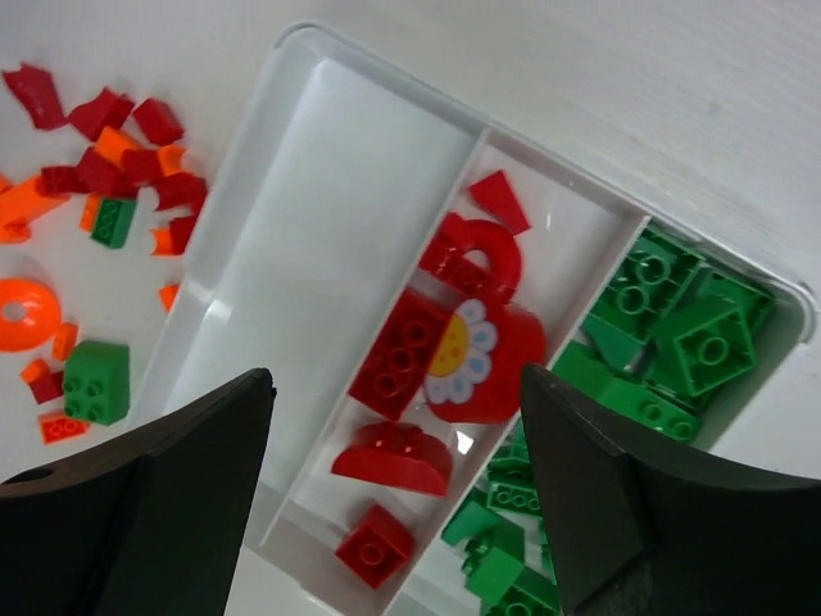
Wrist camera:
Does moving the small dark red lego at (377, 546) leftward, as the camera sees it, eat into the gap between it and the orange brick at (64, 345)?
yes
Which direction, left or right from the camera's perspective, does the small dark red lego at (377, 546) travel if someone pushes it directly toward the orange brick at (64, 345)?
left
